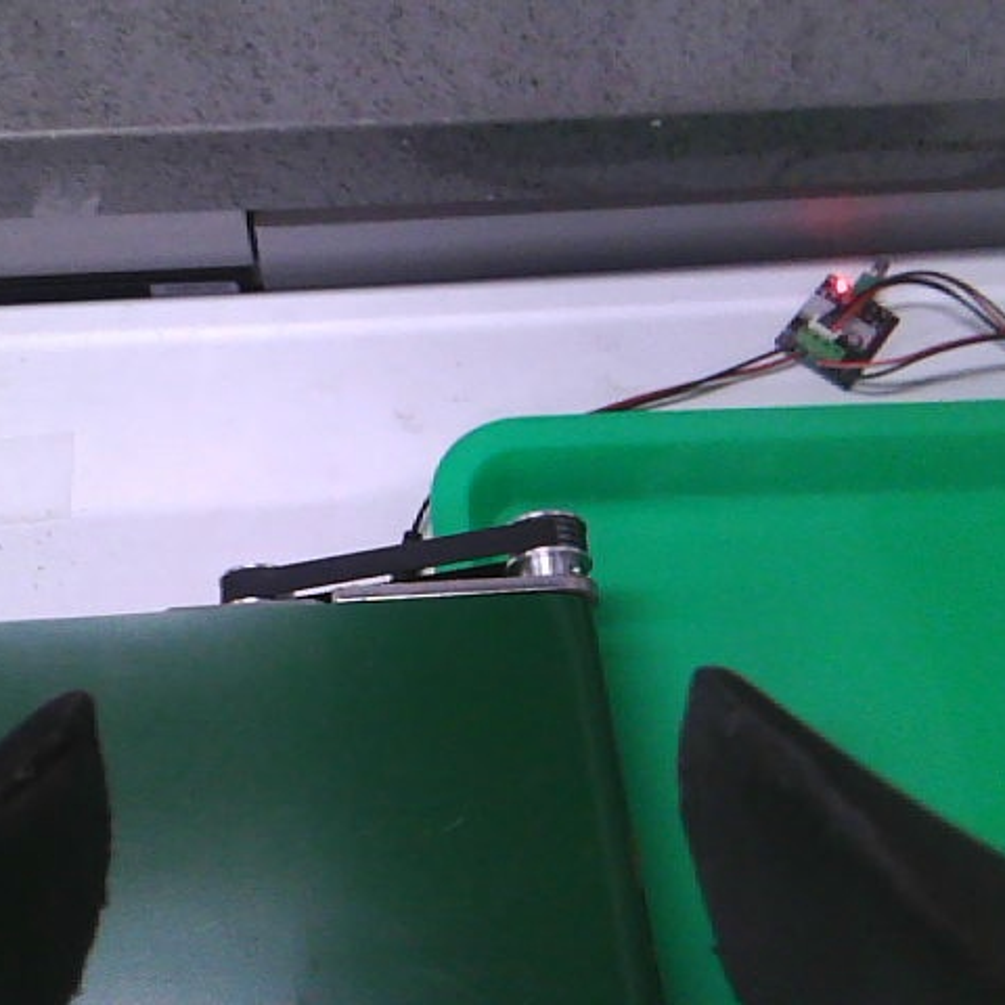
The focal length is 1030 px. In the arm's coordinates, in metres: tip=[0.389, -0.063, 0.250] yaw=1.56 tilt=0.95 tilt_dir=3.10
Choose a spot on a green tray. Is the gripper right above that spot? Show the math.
Green tray: pixel (853, 555)
Spot straight below the gripper: (384, 985)
Gap right in the image ≈ 0.174 m
Gap up in the image ≈ 0.150 m
Image right, in the arm's axes = (cos(yaw), sin(yaw)) = (cos(1.56), sin(1.56)) = (0.011, 1.000)
Image up, in the arm's axes = (-sin(yaw), cos(yaw)) = (-1.000, 0.011)
Move = gap right × image right + gap up × image up = 0.174 × (0.011, 1.000) + 0.150 × (-1.000, 0.011) = (-0.148, 0.176) m
Goal = tip + move = (0.389, -0.063) + (-0.148, 0.176) = (0.241, 0.113) m
Distance to move = √((-0.148)² + 0.176²) = 0.230 m
Lined up (within 0.02 m)? 0.230 ≥ 0.02, so no
